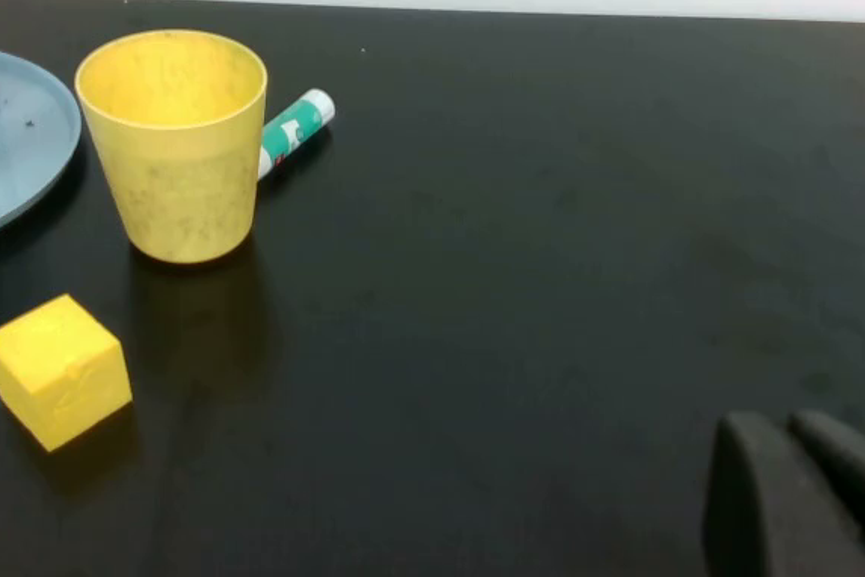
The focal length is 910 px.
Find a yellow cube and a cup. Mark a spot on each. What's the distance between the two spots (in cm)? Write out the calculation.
Yellow cube: at (58, 370), depth ≈ 31.5 cm
Cup: at (174, 144), depth ≈ 35.5 cm
Offset across the image ≈ 8.7 cm
Depth offset = 35.5 − 31.5 = 4.0 cm
Distance = √(offset across the image² + depth offset²) = √(8.7² + 4.0²) = 9.6 cm
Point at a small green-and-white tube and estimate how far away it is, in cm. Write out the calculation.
Location: (295, 130)
Edges: (277, 116), (301, 145)
Size in the image = √((301 − 277)² + (145 − 116)²) = 38 px
True size ≈ 1.9 cm
Depth = focal length × true size / size in the image = 910 × 1.9 / 38 = 45.5 cm
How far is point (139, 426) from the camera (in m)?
0.340
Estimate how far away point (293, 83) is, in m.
0.531
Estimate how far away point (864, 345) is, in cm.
40.3
